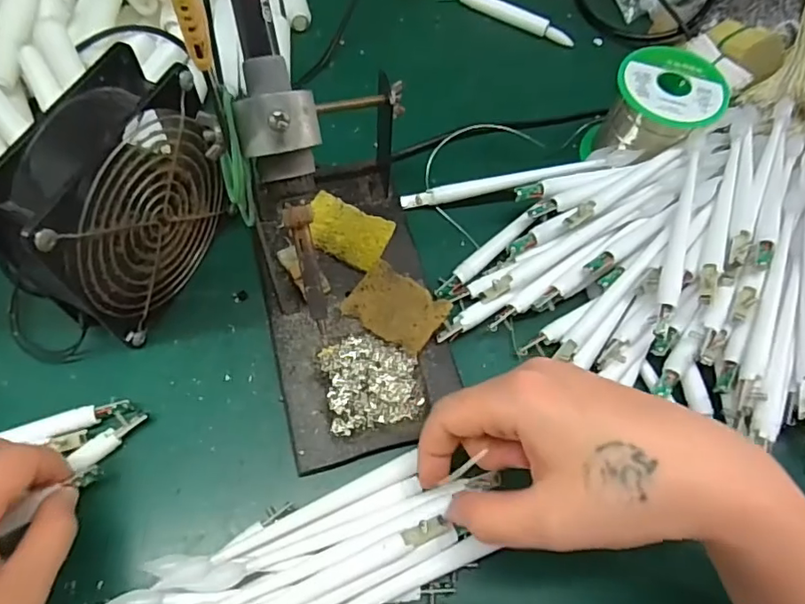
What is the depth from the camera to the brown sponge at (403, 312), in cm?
31.9
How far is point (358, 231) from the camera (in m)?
0.342
